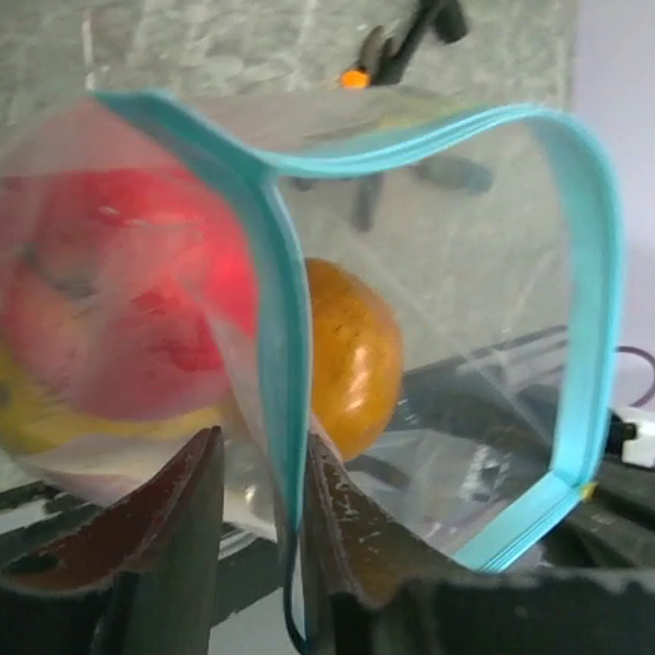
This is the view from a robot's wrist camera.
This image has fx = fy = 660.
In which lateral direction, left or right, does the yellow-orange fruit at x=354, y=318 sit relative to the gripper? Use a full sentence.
To grasp the yellow-orange fruit at x=354, y=318, the jaws have to slide right.
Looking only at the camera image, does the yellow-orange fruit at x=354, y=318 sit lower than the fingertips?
No.
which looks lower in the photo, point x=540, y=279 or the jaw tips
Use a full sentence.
In the photo, the jaw tips appear lower than point x=540, y=279.
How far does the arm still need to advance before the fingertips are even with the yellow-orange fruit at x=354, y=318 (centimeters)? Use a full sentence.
The yellow-orange fruit at x=354, y=318 lies ahead of the gripper tips, along the gripper axis, by 4.8 centimeters.
